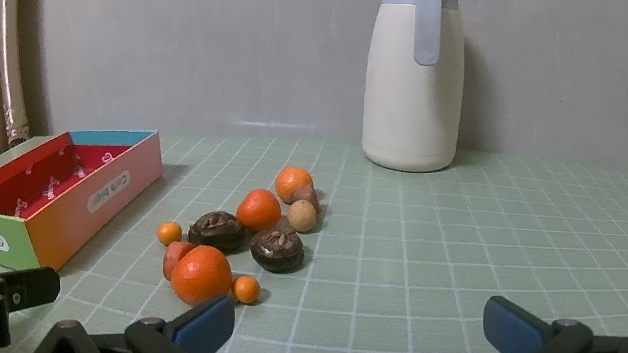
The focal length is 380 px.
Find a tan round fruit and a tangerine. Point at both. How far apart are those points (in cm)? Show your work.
Tan round fruit: pixel (302, 217), depth ≈ 33.0 cm
Tangerine: pixel (202, 275), depth ≈ 22.5 cm
Difference in the image plane ≈ 6.1 cm
Depth difference = 33.0 − 22.5 = 10.5 cm
Straight-line distance = √(difference in the image plane² + depth difference²) = √(6.1² + 10.5²) = 12.1 cm
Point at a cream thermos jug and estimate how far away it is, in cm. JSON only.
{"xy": [417, 46], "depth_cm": 37.0}
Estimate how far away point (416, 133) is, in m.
0.456
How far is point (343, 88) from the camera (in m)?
0.573
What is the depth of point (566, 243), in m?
0.347
